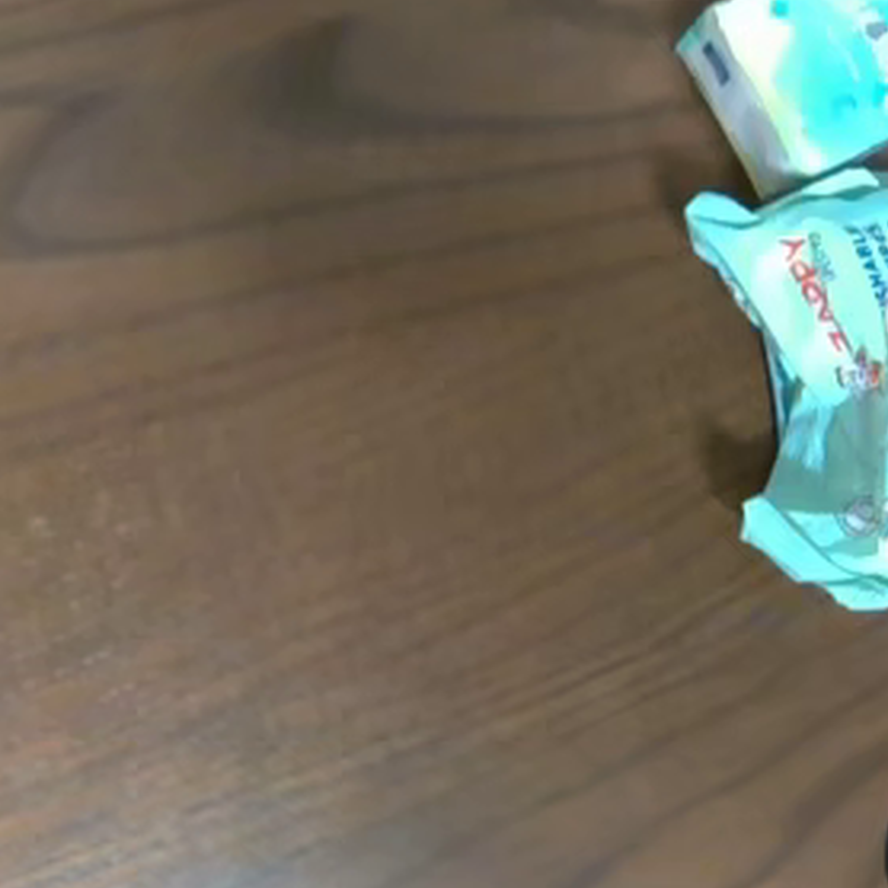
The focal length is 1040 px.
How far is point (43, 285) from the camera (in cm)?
29.0
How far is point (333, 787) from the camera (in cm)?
27.6
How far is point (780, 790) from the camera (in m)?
0.277
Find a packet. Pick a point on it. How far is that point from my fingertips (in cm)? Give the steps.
Where the fingertips would meet: pixel (330, 874), depth ≈ 9.5 cm
Packet: pixel (870, 525), depth ≈ 24.9 cm
Forward = object depth - fingertip depth = 24.9 - 9.5 = 15.4 cm
Right of the fingertips ≈ 13.0 cm
Down from the fingertips ≈ -2.7 cm
Straight-line distance = √(forward² + right² + down²) = √(15.4² + 13.0² + (-2.7)²) = 20.3 cm
